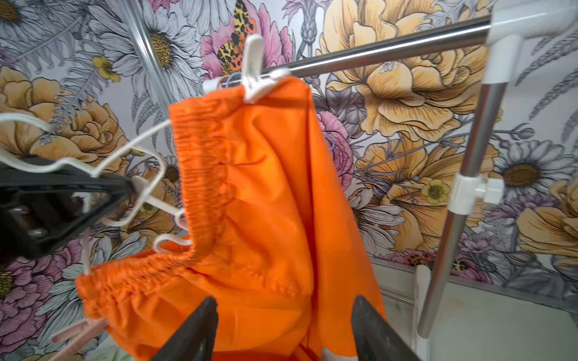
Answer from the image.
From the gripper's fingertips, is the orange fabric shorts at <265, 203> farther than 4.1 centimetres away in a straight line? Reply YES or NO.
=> YES
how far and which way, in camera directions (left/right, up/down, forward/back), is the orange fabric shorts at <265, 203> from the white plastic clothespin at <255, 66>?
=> Right 0.7 centimetres; down 10.7 centimetres; forward 1.9 centimetres
